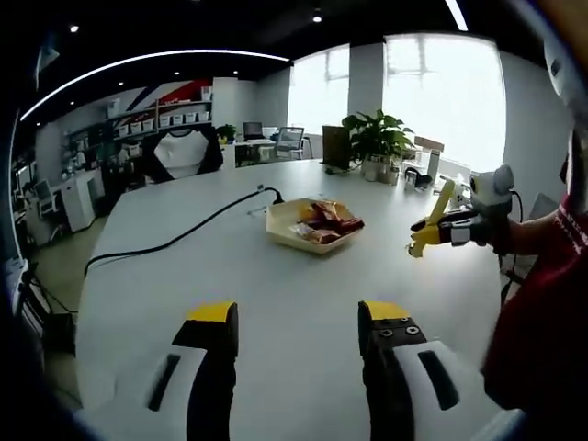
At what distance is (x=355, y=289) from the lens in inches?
10.63

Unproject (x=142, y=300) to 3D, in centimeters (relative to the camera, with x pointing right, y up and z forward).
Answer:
(-23.7, -12.5, 20.0)

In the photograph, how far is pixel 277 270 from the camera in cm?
30.3

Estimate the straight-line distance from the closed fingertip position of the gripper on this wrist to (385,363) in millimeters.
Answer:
80

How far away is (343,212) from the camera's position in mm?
460

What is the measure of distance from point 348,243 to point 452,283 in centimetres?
23.3

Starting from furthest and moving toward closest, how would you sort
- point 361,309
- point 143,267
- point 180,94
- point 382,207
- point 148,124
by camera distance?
point 180,94, point 148,124, point 382,207, point 143,267, point 361,309

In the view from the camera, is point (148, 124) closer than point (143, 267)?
No

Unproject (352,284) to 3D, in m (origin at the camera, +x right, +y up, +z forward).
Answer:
(0.082, -0.102, 0.281)

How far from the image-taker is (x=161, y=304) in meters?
0.205

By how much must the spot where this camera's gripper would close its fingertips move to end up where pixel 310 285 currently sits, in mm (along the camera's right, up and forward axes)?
(18, -50, 153)

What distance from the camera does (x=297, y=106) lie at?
3478mm

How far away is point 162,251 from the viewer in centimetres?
31.4

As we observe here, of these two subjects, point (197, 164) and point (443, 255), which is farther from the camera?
point (197, 164)

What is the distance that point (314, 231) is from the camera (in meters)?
0.348

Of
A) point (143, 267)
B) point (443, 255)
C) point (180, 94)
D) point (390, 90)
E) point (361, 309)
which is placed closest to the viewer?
point (361, 309)

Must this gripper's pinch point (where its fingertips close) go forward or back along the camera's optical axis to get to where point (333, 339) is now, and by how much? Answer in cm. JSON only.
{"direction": "forward", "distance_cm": 6.9}

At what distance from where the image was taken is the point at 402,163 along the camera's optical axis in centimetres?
107.9

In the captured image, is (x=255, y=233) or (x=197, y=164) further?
(x=197, y=164)

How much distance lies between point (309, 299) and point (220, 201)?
0.427 metres

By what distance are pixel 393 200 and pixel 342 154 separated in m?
0.512

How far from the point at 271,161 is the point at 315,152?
96.4cm

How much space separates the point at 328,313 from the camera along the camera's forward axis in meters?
0.230

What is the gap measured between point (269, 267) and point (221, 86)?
5.060 meters

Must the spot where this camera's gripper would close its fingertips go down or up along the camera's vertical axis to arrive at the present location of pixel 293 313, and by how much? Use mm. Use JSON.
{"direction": "down", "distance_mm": 72}

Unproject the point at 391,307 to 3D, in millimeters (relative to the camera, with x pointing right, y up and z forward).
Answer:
(54, -52, 95)

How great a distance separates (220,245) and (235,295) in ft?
0.446
